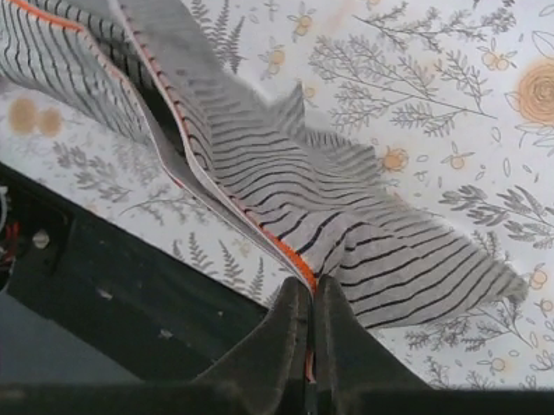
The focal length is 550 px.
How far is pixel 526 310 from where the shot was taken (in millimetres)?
371

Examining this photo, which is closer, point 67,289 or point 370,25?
point 370,25

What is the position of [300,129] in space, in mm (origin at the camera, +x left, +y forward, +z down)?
(-19, 440, -62)

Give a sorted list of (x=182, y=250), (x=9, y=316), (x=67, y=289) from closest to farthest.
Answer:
(x=182, y=250)
(x=67, y=289)
(x=9, y=316)

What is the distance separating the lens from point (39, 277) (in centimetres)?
58.1

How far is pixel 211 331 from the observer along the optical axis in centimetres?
48.7

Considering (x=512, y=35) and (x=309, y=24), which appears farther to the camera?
(x=309, y=24)

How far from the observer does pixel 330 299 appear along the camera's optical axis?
0.120 m

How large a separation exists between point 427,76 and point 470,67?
32 millimetres

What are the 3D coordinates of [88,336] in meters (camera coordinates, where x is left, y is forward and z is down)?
(0.184, 0.551, 0.126)

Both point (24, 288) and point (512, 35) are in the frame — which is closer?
point (512, 35)

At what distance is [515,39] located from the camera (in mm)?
375

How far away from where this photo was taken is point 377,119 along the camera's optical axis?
42.0 centimetres

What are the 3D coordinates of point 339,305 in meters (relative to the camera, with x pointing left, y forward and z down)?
(-0.013, 0.116, 0.021)

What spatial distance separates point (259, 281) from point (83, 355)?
0.706ft

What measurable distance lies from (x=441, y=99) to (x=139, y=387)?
396 mm

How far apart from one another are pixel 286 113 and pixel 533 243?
21.3 cm

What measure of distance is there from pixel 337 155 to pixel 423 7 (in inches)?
5.01

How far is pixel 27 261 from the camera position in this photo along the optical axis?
1.922ft

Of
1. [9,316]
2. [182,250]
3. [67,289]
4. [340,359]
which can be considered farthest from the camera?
[9,316]

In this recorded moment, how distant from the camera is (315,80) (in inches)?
17.44

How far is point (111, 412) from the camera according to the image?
1.33 inches

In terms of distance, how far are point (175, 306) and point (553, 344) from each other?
316mm
